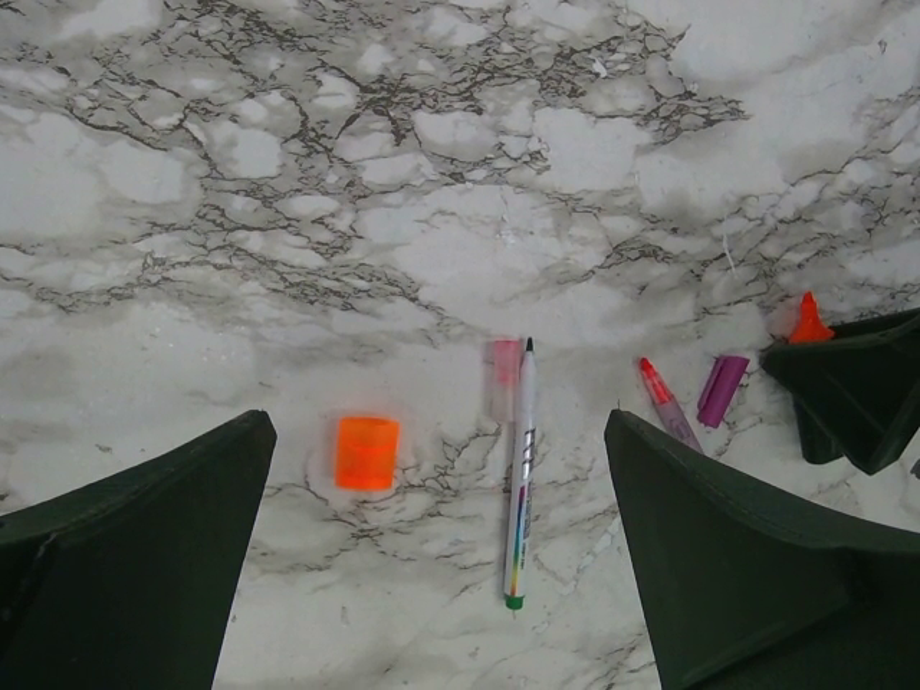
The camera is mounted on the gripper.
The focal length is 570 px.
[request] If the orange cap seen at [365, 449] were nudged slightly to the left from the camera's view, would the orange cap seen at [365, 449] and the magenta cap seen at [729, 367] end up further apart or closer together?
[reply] further apart
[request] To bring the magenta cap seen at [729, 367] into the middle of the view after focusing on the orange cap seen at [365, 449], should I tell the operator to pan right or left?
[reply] right
